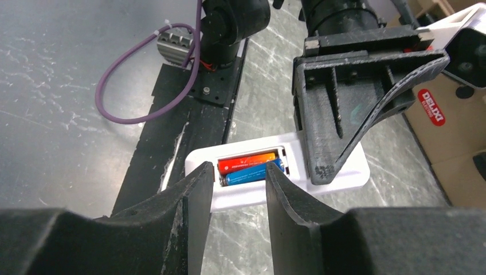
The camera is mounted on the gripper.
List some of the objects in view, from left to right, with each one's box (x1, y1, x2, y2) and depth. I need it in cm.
- red battery: [218, 152, 276, 175], 18.0 cm
- blue battery: [222, 158, 285, 186], 17.5 cm
- brown cardboard box: [405, 0, 486, 209], 45.4 cm

